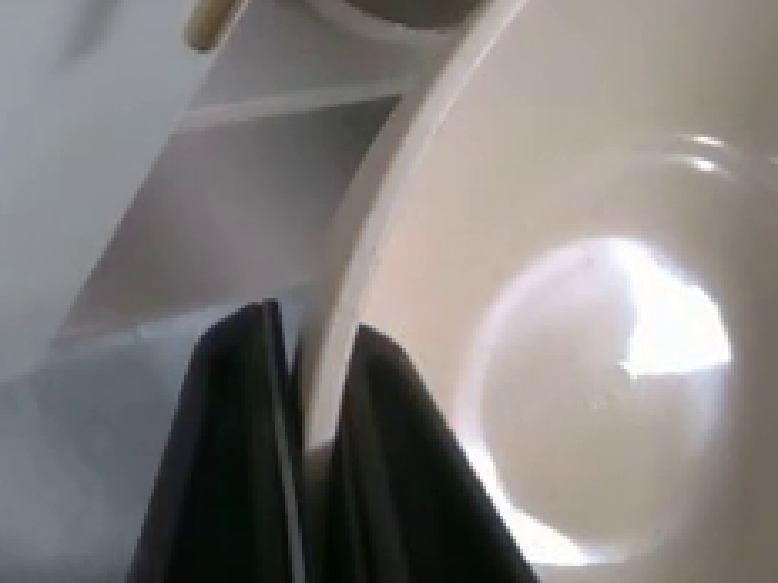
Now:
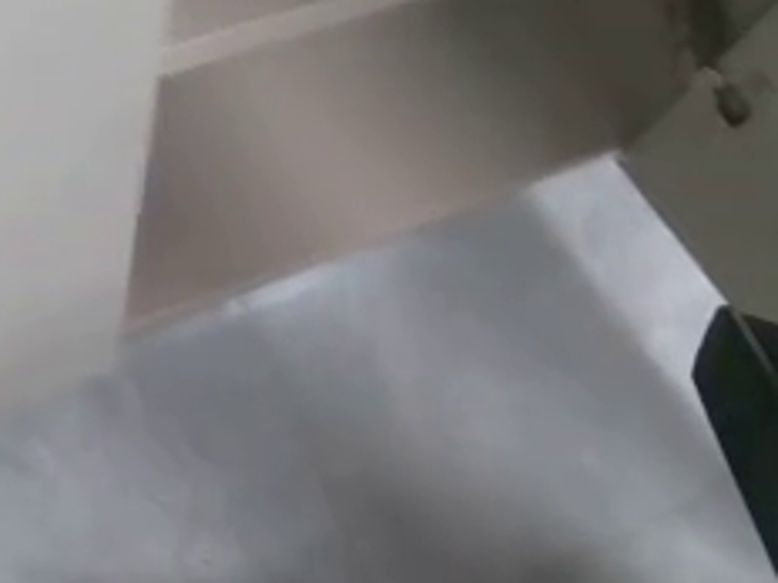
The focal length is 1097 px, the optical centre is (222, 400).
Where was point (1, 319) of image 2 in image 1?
out of view
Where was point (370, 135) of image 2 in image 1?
[262, 203]
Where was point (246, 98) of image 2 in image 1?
[164, 158]
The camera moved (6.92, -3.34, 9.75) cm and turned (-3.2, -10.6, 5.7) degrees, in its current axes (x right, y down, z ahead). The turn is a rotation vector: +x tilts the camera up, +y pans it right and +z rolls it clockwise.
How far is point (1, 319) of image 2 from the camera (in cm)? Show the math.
Match in image 1: out of view, so can't triangulate
Depth ≈ 49.2 cm
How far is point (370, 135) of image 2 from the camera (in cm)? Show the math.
Match in image 1: (262, 203)
Lens distortion: small
Without the rotation = (262, 203) rotated by (3.2, 10.6, -5.7) degrees = (447, 120)
Shift in x = 447 - 370 = 77 px
Pixels from centre = 447 - 222 = 225 px
Depth = (focal length · move right - pixels from centre · move ahead) / shift = (1097 · 6.92 - 225 · 9.75) / 77 = (7591.24 - 2193.75) / 77 = 5397.49 / 77 = 70.1 cm
